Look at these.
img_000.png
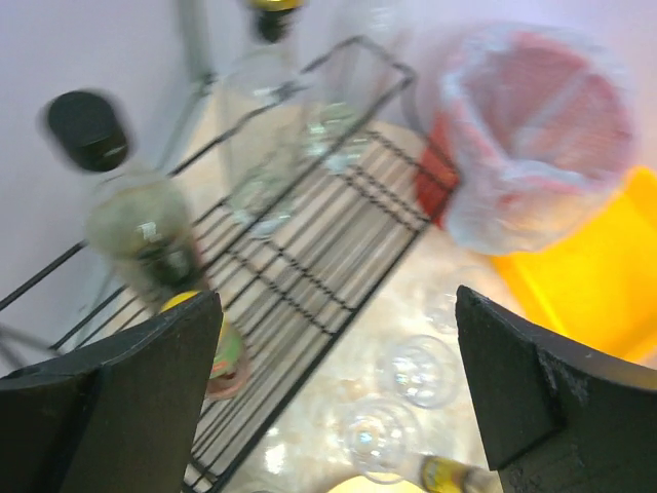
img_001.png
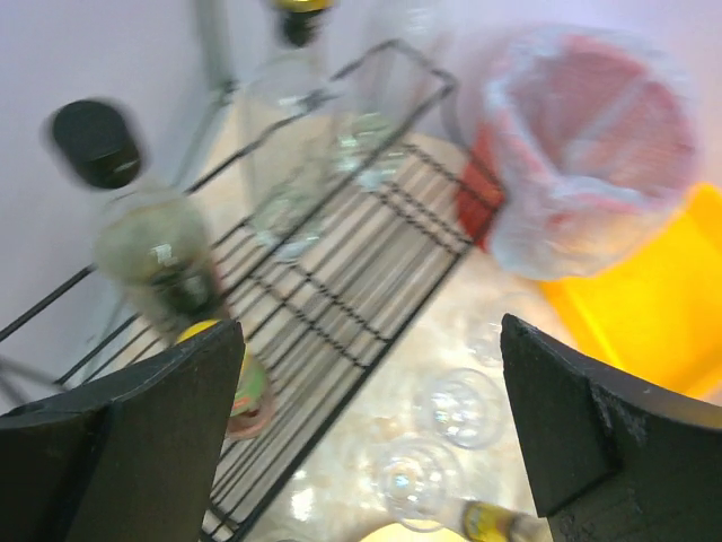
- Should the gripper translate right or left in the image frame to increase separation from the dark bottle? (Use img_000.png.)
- right
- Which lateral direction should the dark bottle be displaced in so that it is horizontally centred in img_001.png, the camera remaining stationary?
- right
